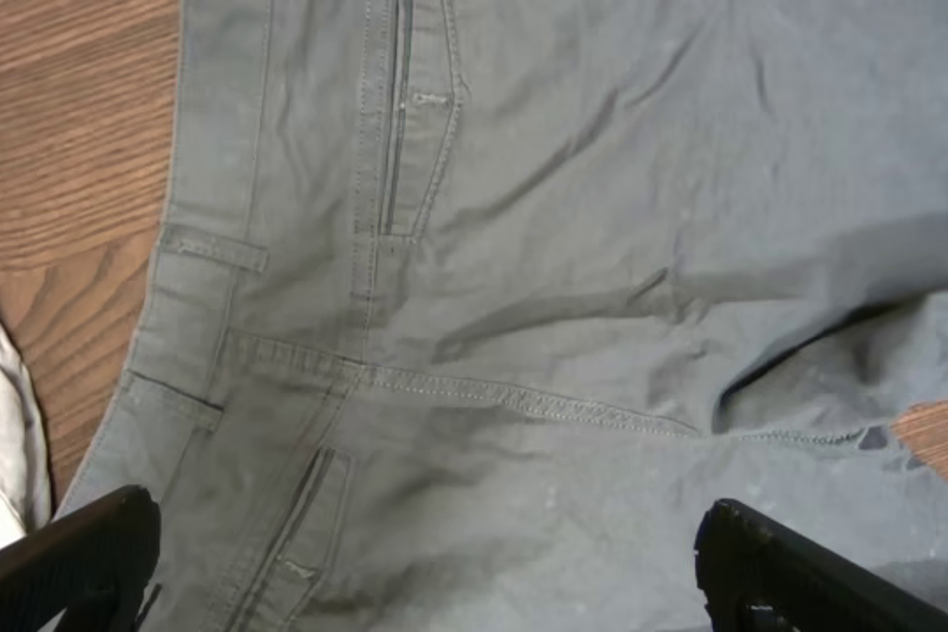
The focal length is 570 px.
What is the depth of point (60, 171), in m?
0.27
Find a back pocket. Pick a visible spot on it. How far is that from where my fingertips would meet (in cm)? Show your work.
Where the fingertips would meet: at (427, 519), depth: about 9.5 cm
Back pocket: at (423, 78), depth: about 27.9 cm
Ahead = object depth - fingertip depth = 27.9 - 9.5 = 18.4 cm
Right of the fingertips: about -0.4 cm
Down from the fingertips: about -15.1 cm
Straight-line distance = sqrt(ahead^2 + right^2 + down^2) = sqrt(18.4^2 + (-0.4)^2 + (-15.1)^2) = 23.8 cm
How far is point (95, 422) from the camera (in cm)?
28.1
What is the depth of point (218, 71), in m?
0.27
